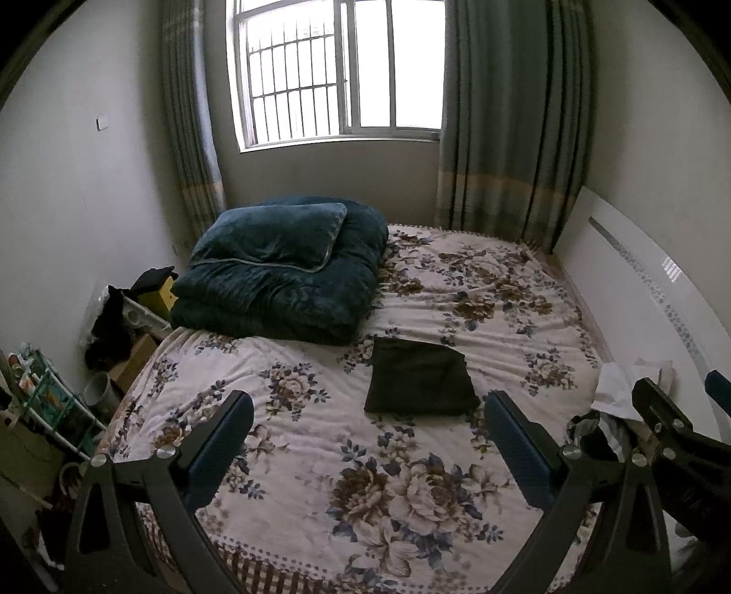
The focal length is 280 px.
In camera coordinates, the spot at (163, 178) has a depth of 5.3 ft.
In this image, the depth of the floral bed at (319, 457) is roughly 2.2 ft.
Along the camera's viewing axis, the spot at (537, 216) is 4.9 ft out.
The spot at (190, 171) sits 5.4 ft from the camera.
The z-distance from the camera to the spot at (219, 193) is 6.0 ft.
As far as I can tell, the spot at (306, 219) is 3.8 ft from the camera.
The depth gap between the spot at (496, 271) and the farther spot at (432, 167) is 1.0 ft.
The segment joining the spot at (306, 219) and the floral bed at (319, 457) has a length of 3.1 ft.
